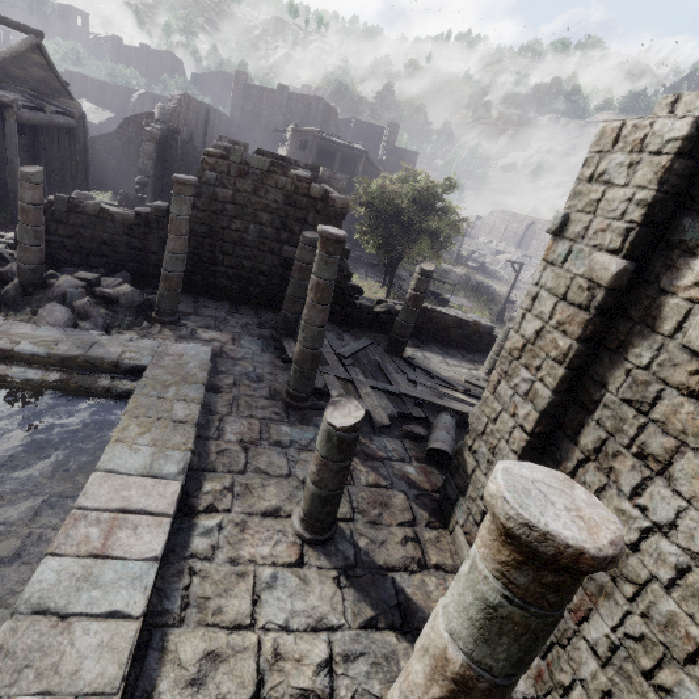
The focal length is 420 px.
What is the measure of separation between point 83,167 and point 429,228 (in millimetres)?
22313

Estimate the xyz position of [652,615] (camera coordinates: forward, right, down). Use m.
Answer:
(4.36, 2.93, 2.58)

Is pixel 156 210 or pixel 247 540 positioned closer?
pixel 247 540

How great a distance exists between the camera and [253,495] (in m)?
6.81

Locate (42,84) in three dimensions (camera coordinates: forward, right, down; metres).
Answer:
(20.71, -16.19, -13.96)

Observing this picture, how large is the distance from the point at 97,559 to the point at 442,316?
13731 mm

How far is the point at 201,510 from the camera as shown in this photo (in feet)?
20.4

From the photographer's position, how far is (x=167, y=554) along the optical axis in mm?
5467

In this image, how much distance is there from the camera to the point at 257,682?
456 centimetres

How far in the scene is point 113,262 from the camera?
42.9ft

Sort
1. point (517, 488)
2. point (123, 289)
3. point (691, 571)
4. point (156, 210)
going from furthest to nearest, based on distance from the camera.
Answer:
1. point (156, 210)
2. point (123, 289)
3. point (691, 571)
4. point (517, 488)

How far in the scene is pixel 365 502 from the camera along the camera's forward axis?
7.45 m

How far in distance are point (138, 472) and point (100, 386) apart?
138 inches

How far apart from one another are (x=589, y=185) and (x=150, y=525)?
709cm

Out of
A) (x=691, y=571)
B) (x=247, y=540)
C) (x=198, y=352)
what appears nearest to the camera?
(x=691, y=571)

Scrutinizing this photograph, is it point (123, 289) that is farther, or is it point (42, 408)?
point (123, 289)

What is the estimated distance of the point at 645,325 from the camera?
4834 millimetres

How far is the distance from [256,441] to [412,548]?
3.32m

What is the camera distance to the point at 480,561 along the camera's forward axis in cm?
226

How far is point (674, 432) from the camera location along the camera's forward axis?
4402mm

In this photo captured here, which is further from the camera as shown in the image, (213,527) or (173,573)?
(213,527)

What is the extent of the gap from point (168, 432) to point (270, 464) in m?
1.86

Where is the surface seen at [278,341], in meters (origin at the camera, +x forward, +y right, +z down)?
(12.43, -2.15, -0.25)
